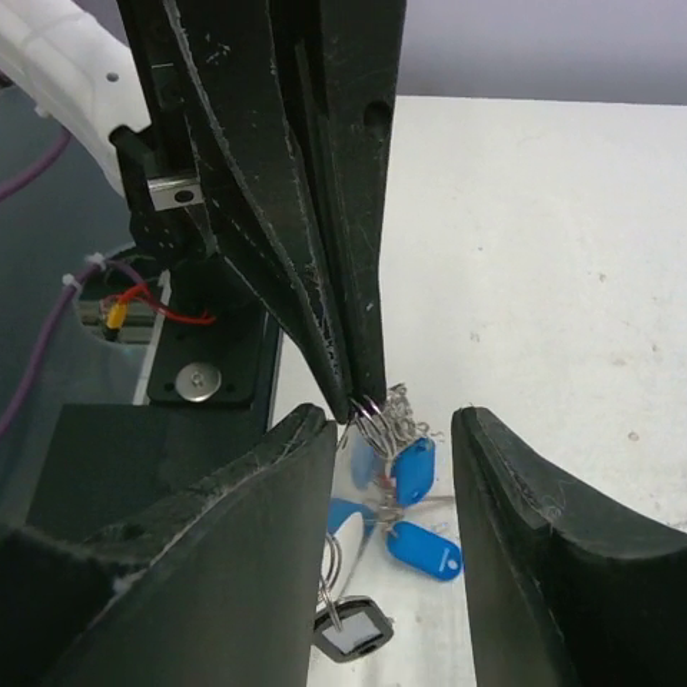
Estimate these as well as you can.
* **L/R of the blue tag @ column 418, row 547 w.r.t. gripper:** right
* **the blue tag @ column 418, row 547 z-depth:** 14 inches
